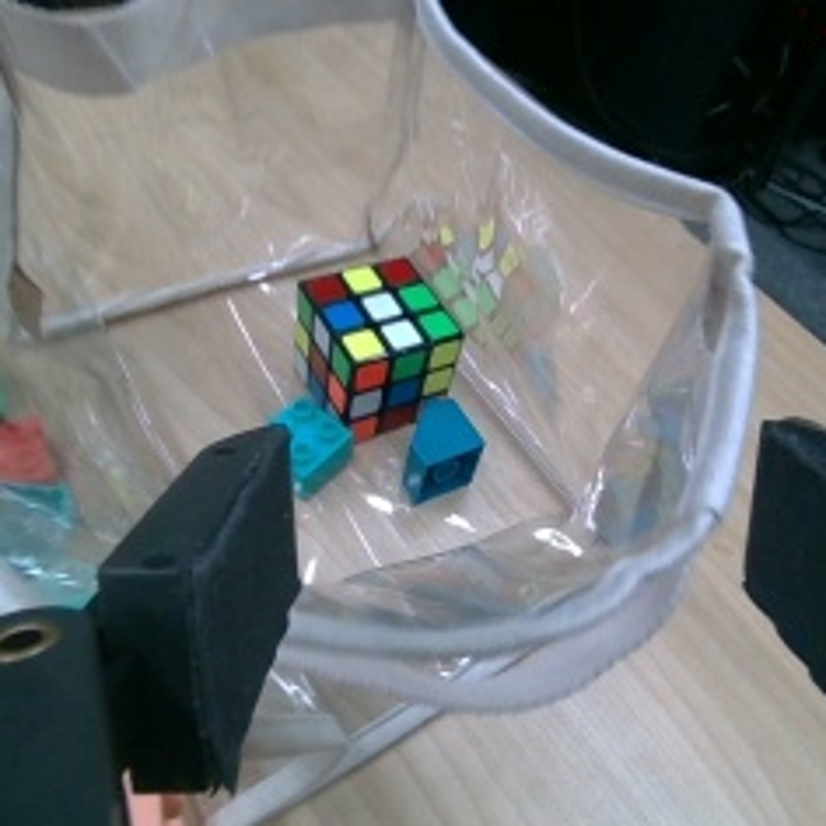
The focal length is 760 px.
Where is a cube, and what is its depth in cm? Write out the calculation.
Pixel: (379, 337)
Opposite edges: (348, 270), (408, 420)
Apparent span = √((408 - 348)² + (420 - 270)²) = 162 px
Physical span ≈ 7.3 cm
Distance from the camera = focal length × physical span / apparent span = 760 × 7.3 / 162 = 34.2 cm
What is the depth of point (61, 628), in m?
0.06
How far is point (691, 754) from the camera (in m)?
0.30
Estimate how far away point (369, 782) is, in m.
0.27
